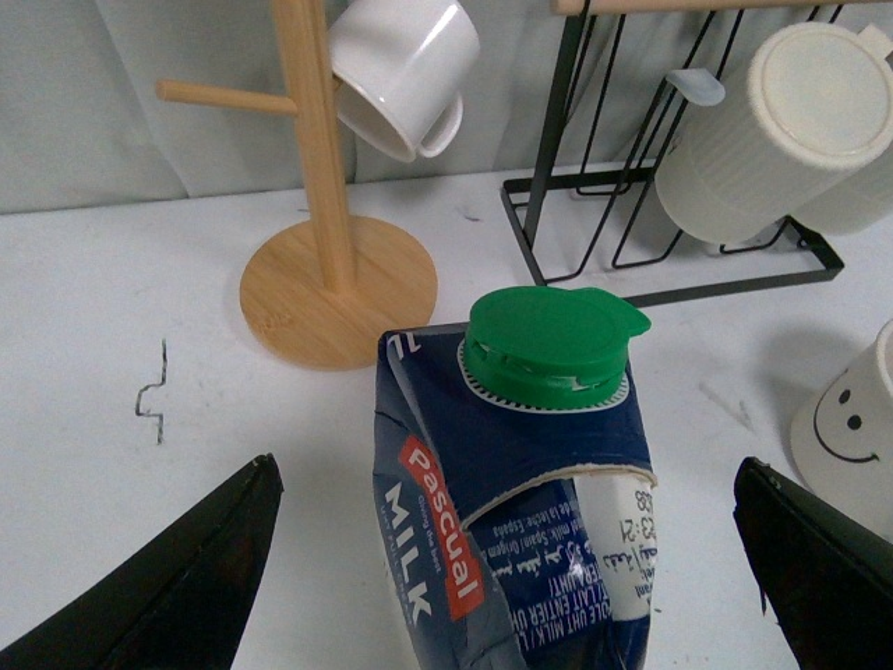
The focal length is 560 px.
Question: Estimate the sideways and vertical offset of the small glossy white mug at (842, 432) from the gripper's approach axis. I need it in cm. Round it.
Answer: Right 19 cm, down 11 cm.

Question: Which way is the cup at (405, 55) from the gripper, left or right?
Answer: Left.

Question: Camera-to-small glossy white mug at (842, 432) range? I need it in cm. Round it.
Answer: 27 cm.

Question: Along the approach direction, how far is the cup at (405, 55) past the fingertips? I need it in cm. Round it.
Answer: 21 cm.

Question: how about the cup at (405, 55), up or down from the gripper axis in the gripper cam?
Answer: Up.

